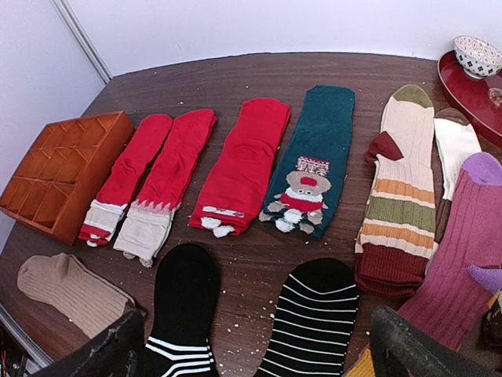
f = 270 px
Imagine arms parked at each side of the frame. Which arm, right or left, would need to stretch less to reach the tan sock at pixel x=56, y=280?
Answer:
left
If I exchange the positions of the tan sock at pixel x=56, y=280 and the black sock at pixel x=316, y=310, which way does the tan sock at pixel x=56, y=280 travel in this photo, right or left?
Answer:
right
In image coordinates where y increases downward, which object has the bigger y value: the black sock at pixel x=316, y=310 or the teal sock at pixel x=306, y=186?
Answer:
the black sock
